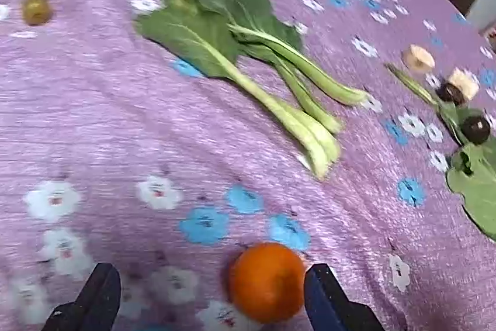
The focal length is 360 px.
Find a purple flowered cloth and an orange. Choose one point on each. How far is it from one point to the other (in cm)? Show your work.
Purple flowered cloth: pixel (20, 157), depth: about 16.8 cm
Orange: pixel (267, 276), depth: about 13.6 cm
Offset across the image: about 13.1 cm
Depth offset = 16.8 - 13.6 = 3.2 cm
Straight-line distance = sqrt(offset across the image^2 + depth offset^2) = sqrt(13.1^2 + 3.2^2) = 13.5 cm
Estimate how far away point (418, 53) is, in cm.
28.6
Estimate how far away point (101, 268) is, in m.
0.110
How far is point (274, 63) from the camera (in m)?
0.244
